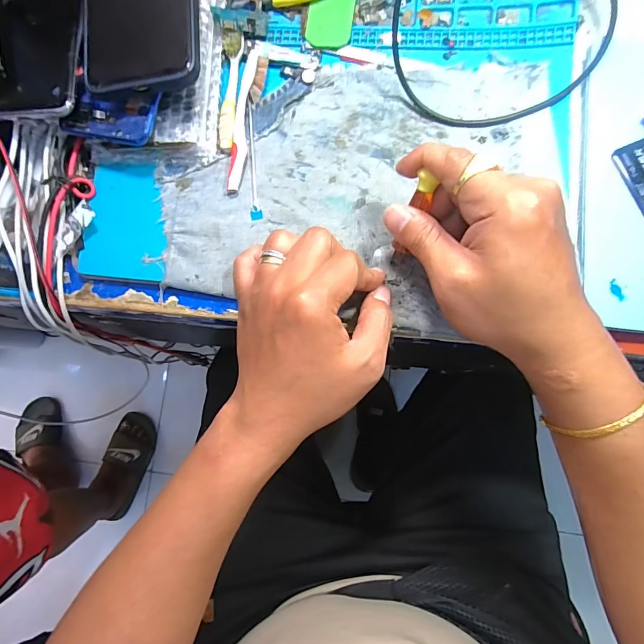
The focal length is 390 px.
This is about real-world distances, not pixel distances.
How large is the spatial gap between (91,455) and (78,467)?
0.043 metres

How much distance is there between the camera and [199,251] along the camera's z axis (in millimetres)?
286

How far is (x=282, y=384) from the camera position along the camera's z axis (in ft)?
0.765

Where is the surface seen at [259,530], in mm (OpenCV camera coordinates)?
(-74, 243, 448)

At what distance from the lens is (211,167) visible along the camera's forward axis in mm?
300

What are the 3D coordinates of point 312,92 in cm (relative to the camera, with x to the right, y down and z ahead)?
(-0.9, -17.5, 30.8)

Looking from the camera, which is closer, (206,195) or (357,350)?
(357,350)

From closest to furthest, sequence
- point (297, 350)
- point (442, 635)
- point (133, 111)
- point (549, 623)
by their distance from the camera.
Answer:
1. point (297, 350)
2. point (133, 111)
3. point (442, 635)
4. point (549, 623)

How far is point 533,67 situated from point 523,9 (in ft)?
0.162

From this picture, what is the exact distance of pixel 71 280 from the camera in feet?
0.981

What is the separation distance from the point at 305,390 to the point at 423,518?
0.336m

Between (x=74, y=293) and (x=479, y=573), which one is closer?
(x=74, y=293)

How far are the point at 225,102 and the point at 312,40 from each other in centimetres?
8.3

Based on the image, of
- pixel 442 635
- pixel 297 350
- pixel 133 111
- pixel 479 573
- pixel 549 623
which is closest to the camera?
pixel 297 350

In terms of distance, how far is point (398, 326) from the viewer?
27.7 cm

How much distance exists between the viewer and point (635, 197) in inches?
11.17

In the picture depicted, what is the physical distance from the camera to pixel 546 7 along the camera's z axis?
0.307 meters

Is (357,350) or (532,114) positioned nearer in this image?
(357,350)

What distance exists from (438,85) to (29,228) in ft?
1.064

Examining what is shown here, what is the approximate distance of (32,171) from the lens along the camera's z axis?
303mm

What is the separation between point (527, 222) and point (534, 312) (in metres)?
0.046

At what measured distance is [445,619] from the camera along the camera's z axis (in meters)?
0.349

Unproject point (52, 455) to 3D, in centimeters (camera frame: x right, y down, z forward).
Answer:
(-75.6, 37.2, 104.3)
